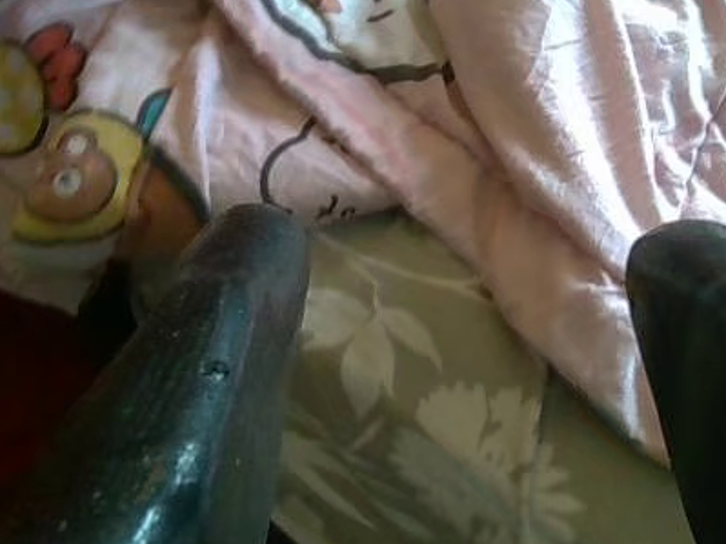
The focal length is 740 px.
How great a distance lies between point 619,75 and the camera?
38.7 centimetres

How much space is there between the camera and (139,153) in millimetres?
374

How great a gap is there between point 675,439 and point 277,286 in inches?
2.03

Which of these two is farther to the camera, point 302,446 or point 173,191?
point 302,446

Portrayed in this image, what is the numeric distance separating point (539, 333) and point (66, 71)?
28.9cm

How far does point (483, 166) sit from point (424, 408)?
12.8 centimetres

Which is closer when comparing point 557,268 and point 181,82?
point 557,268

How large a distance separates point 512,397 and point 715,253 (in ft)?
0.915

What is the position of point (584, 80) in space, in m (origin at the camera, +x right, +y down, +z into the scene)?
(0.119, -0.103, 0.382)

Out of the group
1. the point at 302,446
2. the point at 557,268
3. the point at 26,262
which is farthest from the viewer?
the point at 302,446

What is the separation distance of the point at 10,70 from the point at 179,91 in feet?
0.354

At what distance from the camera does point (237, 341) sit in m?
0.068

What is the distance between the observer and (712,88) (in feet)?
1.374

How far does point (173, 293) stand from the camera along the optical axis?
0.076 metres

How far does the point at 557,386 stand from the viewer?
0.346 meters

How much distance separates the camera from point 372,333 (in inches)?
14.93

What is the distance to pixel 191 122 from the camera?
382 millimetres

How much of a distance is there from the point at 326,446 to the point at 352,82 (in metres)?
0.205

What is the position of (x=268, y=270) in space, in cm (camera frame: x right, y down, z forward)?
(-1.1, 0.0, 8.3)

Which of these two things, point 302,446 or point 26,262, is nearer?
point 26,262

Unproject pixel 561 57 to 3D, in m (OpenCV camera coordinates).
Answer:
(0.106, -0.115, 0.380)

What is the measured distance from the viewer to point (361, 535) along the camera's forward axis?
45.6 cm

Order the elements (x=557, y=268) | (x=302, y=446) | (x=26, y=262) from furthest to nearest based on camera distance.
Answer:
(x=302, y=446) > (x=26, y=262) > (x=557, y=268)
